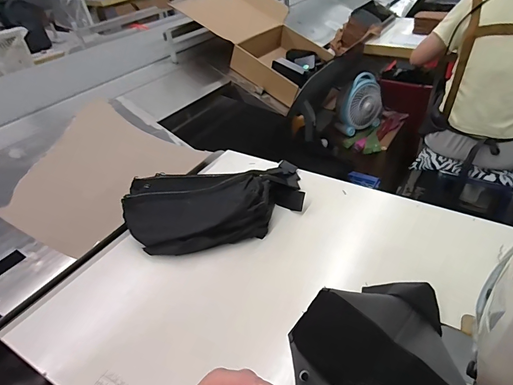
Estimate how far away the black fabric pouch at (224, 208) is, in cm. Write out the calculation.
Opposite edges: (123, 220), (303, 200)
True size ≈ 32.0 cm
Apparent size = √((303 - 123)² + (220 - 200)²) = 181 px
Focal length ≈ 340 px
Depth = focal length · true size / apparent size = 340 · 32.0 / 181 = 60.1 cm
